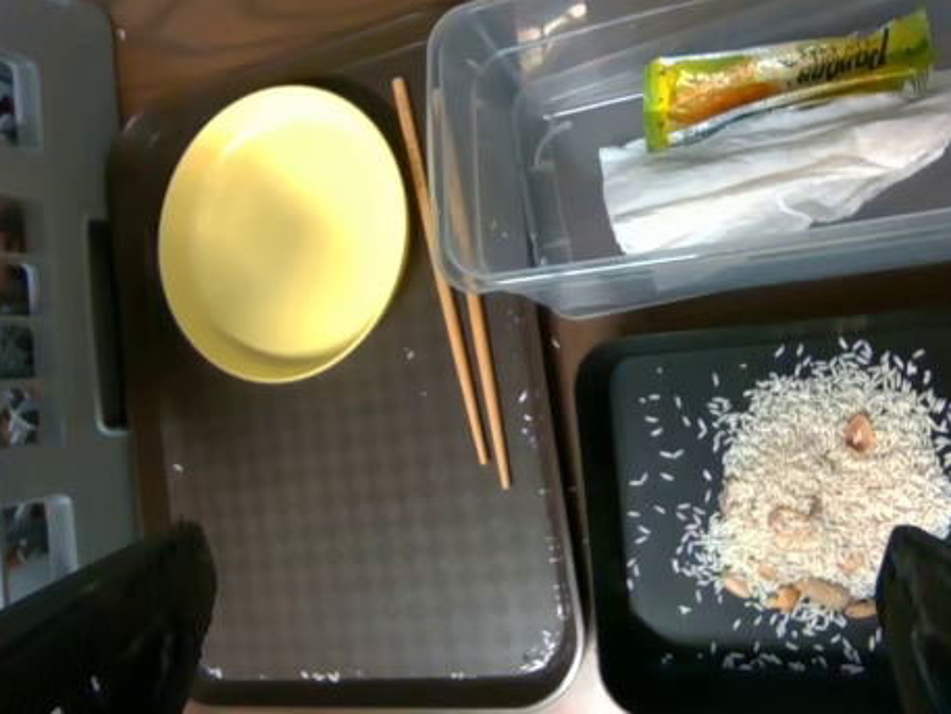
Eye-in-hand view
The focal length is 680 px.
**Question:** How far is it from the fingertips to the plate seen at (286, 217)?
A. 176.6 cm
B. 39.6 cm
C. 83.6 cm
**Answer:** B. 39.6 cm

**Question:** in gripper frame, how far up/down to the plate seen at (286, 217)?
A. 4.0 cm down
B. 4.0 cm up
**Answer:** A. 4.0 cm down

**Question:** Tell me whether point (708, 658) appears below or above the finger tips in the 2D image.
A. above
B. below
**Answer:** B. below

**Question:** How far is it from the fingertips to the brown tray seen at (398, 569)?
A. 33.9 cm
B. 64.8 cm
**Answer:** A. 33.9 cm

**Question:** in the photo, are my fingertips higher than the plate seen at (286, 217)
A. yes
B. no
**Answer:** B. no

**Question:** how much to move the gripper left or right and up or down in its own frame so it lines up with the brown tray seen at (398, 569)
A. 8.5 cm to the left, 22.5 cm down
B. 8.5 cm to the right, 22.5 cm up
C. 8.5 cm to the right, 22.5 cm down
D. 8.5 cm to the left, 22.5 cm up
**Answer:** A. 8.5 cm to the left, 22.5 cm down

